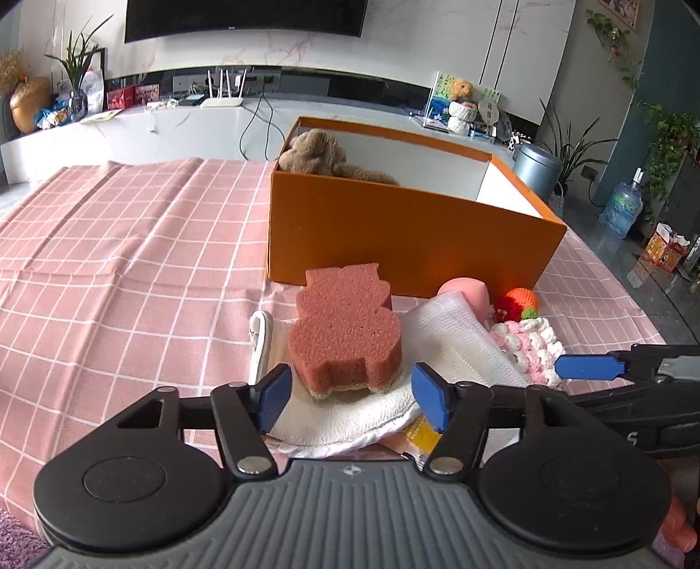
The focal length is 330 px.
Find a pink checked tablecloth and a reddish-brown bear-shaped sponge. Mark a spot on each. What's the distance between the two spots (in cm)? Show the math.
Pink checked tablecloth: at (110, 263), depth ≈ 28.5 cm
Reddish-brown bear-shaped sponge: at (346, 324), depth ≈ 21.9 cm
Offset in the image plane ≈ 26.6 cm
Depth offset = 28.5 − 21.9 = 6.6 cm
Total distance = √(offset in the image plane² + depth offset²) = √(26.6² + 6.6²) = 27.4 cm
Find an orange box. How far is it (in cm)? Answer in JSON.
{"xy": [394, 232], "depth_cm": 27.9}
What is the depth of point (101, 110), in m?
1.209
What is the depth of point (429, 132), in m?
1.413
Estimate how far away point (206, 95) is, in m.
1.325
